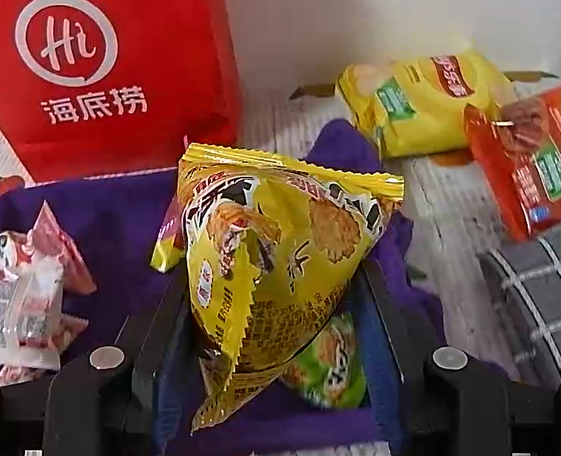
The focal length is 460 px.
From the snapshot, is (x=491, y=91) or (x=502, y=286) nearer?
(x=502, y=286)

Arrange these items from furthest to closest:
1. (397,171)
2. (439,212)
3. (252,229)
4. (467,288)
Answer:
(397,171) > (439,212) > (467,288) > (252,229)

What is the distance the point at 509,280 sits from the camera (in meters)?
0.274

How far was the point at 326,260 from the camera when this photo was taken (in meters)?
0.099

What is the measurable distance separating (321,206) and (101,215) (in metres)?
0.309

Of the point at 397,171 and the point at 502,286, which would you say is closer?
the point at 502,286

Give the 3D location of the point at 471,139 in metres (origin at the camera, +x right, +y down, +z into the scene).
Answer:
(0.161, -0.071, 0.357)

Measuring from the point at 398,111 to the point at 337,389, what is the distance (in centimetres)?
22.9

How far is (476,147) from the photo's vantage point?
0.352 m

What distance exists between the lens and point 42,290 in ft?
0.882

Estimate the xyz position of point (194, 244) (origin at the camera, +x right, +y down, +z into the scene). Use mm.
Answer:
(-17, 4, 91)

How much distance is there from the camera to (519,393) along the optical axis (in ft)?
0.242

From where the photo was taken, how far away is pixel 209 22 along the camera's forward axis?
0.978 feet

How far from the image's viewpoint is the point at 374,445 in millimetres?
248

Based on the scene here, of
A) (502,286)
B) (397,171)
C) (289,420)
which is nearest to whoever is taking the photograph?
(289,420)

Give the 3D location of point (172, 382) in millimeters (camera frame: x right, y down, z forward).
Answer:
(-20, 30, 83)

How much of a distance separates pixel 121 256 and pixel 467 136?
0.306m

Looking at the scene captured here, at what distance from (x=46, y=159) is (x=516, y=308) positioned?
41.8 cm

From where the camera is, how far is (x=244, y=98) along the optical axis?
477 mm

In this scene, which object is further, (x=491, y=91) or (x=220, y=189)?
(x=491, y=91)

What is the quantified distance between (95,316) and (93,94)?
0.176 metres

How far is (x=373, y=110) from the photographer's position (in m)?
0.371

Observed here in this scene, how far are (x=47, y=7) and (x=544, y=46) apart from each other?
52.7cm
